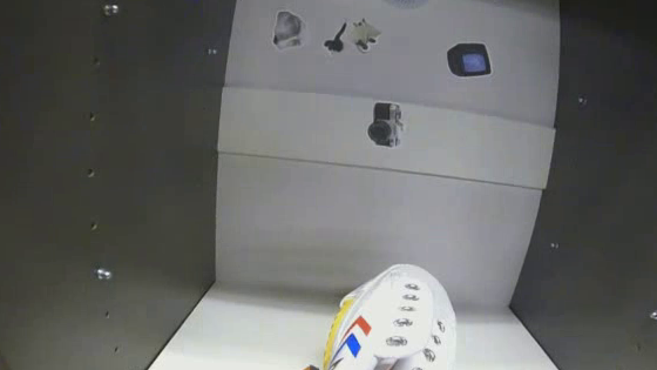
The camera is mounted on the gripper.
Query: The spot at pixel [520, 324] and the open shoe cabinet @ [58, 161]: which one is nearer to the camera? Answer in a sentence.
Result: Between the spot at pixel [520, 324] and the open shoe cabinet @ [58, 161], the lens is nearest to the open shoe cabinet @ [58, 161].
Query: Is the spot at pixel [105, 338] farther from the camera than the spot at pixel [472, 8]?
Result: no
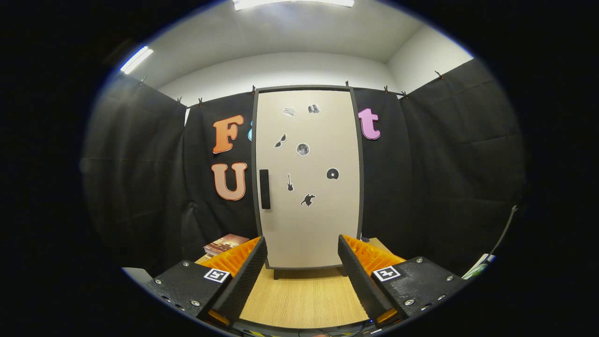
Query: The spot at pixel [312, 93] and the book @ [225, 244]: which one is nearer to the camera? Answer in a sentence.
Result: Between the spot at pixel [312, 93] and the book @ [225, 244], the lens is nearest to the spot at pixel [312, 93].
